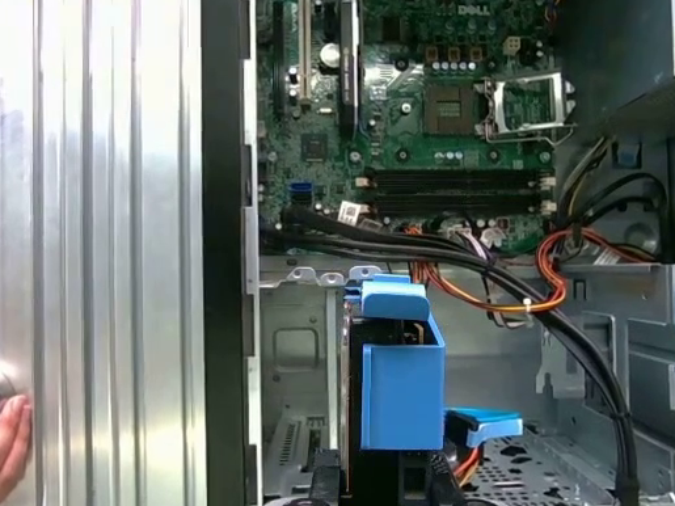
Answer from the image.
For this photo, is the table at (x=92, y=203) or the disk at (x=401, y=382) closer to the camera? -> disk
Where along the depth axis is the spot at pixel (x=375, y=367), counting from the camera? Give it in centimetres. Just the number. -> 12.1
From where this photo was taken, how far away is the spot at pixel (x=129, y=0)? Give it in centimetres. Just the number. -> 43.8
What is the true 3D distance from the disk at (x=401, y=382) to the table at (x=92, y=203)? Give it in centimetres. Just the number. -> 38.2
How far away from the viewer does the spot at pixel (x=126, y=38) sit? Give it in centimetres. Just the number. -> 43.6
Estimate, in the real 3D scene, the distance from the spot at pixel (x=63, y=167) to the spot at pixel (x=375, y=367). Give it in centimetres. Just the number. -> 39.8
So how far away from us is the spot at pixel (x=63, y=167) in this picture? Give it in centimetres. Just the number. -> 42.9
